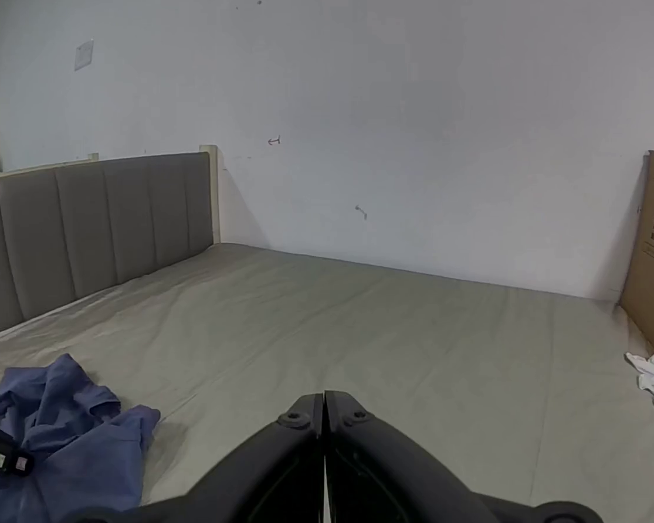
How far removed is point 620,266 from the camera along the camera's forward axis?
80.0 cm

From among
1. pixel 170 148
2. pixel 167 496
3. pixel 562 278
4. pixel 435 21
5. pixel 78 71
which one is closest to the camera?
pixel 167 496

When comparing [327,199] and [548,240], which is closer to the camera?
[548,240]

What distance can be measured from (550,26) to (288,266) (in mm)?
1125

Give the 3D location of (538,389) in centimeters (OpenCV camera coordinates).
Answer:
(37.4, 23.1, 49.0)

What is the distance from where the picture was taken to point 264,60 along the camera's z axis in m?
1.04

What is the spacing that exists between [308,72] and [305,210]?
1.576 ft

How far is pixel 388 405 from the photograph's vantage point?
0.48m

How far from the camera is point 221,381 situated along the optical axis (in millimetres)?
514

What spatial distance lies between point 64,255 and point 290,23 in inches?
40.40

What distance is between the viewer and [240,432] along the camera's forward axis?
0.41 metres

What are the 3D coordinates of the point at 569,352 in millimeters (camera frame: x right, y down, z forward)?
(528, 203, 587)

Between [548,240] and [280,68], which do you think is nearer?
[548,240]

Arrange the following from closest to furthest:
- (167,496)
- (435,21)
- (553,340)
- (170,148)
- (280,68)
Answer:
(167,496), (553,340), (435,21), (280,68), (170,148)

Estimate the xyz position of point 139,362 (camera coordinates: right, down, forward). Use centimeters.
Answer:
(-34.4, 18.7, 53.6)

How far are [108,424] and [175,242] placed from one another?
0.81 meters

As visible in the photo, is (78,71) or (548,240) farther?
(78,71)

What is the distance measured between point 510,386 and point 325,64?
1.04 meters

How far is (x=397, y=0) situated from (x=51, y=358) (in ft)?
4.30

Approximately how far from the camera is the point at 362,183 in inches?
41.57

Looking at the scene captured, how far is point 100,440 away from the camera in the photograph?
0.32m

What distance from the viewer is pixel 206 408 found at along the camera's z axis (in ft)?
1.48

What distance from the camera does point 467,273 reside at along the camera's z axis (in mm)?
1008
